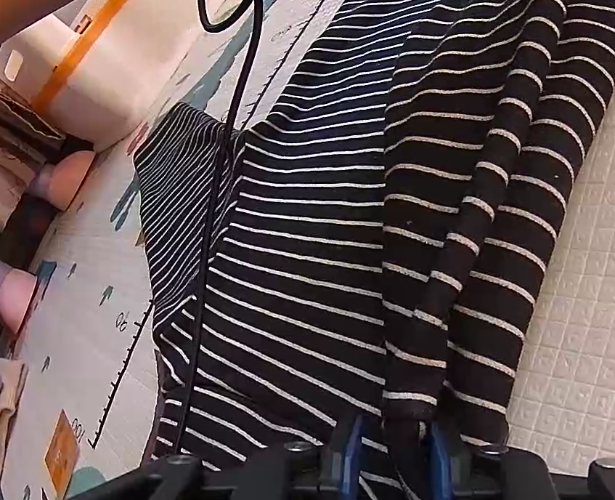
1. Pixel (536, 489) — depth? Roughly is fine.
0.07 m.
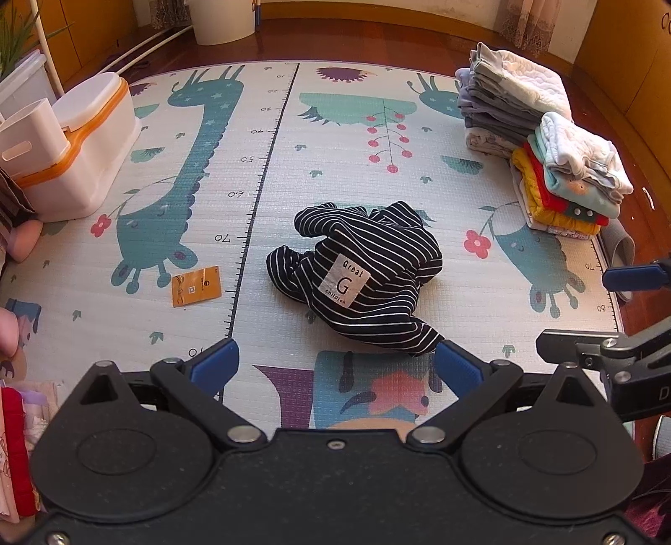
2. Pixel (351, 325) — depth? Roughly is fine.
0.39 m.
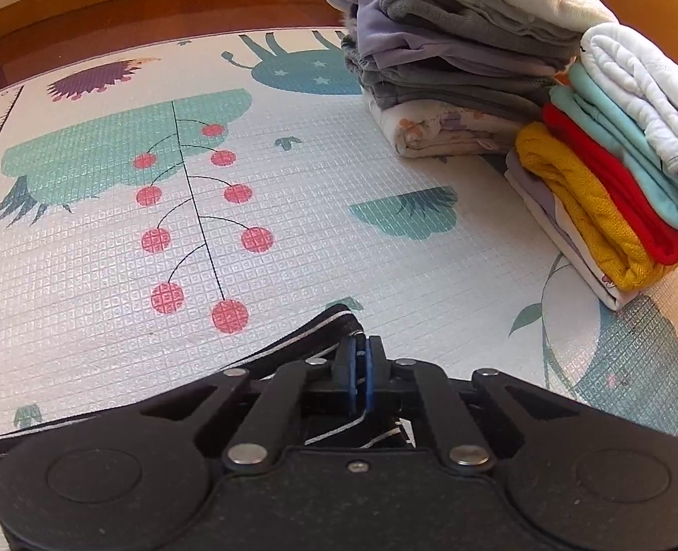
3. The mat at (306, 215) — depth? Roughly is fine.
0.29 m.
